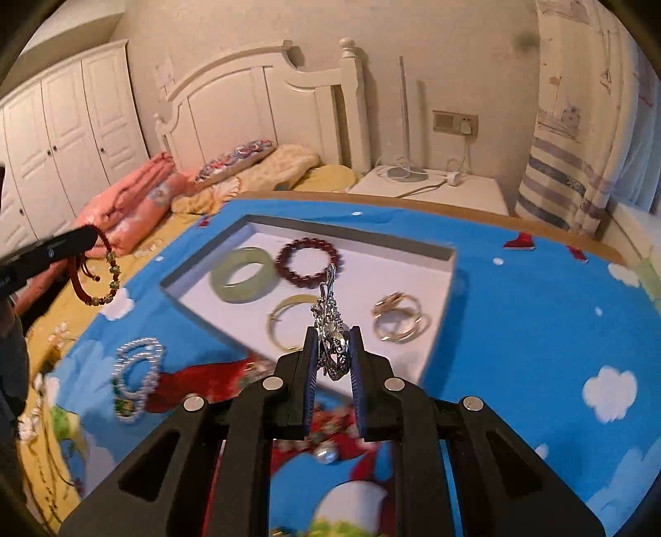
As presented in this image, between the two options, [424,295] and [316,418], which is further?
[424,295]

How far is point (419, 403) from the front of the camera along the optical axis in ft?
0.222

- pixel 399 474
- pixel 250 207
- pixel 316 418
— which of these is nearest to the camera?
pixel 399 474

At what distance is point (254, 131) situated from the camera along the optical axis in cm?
110.7

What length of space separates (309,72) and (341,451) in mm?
1148

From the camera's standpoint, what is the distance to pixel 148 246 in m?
0.787

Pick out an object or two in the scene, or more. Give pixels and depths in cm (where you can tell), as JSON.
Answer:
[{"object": "green bangle", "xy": [241, 281]}, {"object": "blue cloth", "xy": [537, 313], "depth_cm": 18.9}, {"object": "ornate silver pendant", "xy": [330, 330], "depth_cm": 11.9}, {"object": "red cord bracelet", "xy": [97, 277]}]

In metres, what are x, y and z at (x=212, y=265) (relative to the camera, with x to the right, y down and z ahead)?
(-0.162, -0.010, 0.317)

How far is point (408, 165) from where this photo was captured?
893 mm

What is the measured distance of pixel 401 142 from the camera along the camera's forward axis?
2.971 ft

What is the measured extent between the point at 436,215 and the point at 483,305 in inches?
6.45

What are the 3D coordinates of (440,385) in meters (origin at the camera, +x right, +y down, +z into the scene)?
(0.080, 0.084, 0.165)

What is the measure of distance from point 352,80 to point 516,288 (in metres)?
0.915

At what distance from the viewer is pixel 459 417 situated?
0.206ft

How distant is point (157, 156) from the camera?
97.3cm

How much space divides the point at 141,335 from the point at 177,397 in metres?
0.115

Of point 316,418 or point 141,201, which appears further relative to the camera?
point 141,201

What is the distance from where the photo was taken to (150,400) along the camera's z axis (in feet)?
0.568
